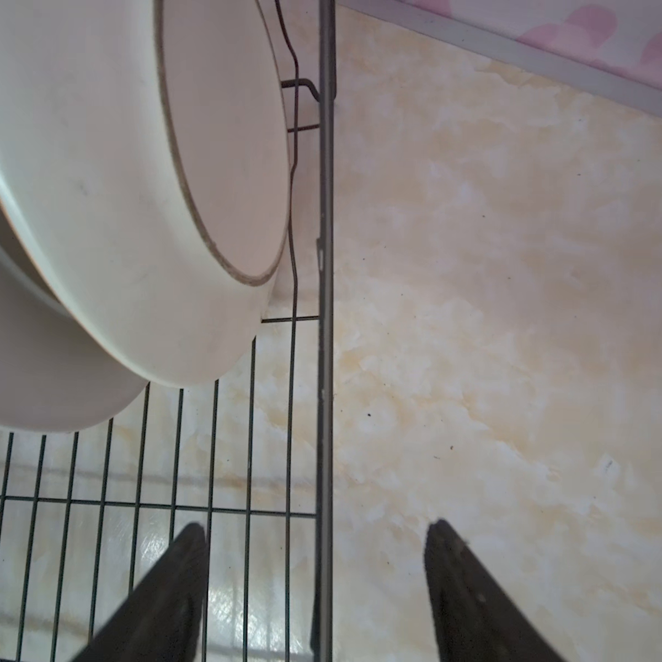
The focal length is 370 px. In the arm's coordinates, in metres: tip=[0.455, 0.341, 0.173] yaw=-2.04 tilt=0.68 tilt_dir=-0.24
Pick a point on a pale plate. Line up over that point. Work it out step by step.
Pale plate: at (122, 100)
Going straight down, the gripper lands at: (352, 461)
Error right in the image ≈ -0.047 m
Error up in the image ≈ 0.110 m
Image right, in the arm's axes = (cos(yaw), sin(yaw)) = (cos(-2.04), sin(-2.04)) = (-0.452, -0.892)
Image up, in the arm's axes = (-sin(yaw), cos(yaw)) = (0.892, -0.452)
Move = error right · image right + error up · image up = -0.047 · (-0.452, -0.892) + 0.110 · (0.892, -0.452) = (0.119, -0.008) m
New position = tip + move = (0.455, 0.341) + (0.119, -0.008) = (0.574, 0.333) m
Length of the move = √(0.119² + (-0.008)²) = 0.119 m
Lined up to begin with (within 0.02 m)? 0.119 ≥ 0.02, so no
